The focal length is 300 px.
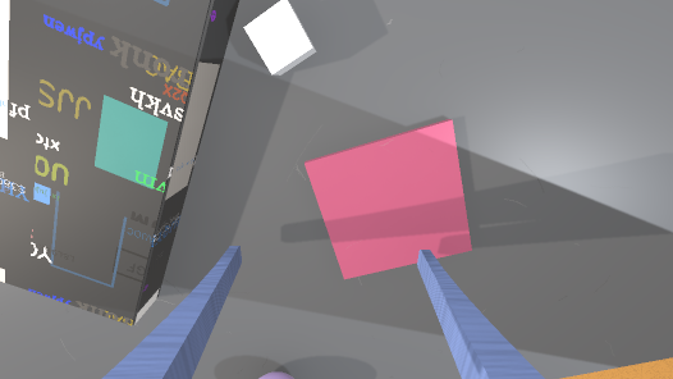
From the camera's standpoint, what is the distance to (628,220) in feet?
0.548

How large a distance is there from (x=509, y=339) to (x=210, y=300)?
0.193 meters

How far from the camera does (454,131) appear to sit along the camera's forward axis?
0.497 ft

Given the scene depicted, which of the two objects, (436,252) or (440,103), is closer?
(440,103)

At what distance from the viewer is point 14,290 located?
0.190 m

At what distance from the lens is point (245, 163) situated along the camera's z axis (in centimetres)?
15.8

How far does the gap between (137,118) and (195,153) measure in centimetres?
3.2

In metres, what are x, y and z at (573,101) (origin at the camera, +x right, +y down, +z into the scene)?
(0.112, -0.041, 0.146)

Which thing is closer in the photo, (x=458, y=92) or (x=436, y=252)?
(x=458, y=92)

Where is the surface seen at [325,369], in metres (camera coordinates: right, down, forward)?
(-0.008, 0.131, 0.210)

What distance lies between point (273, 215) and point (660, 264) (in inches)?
8.90

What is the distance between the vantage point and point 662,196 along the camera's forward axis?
16.2 centimetres

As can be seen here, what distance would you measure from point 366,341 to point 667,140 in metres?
0.197

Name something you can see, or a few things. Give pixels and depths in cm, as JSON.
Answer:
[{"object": "block", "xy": [280, 37], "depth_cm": 12.0}, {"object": "book", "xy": [65, 123], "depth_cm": 12.6}, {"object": "tile", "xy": [393, 200], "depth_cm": 16.0}]

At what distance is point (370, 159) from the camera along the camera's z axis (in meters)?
0.152

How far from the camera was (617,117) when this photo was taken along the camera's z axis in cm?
14.9

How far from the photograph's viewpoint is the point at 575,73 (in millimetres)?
142

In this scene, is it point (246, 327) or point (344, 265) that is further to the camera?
point (246, 327)
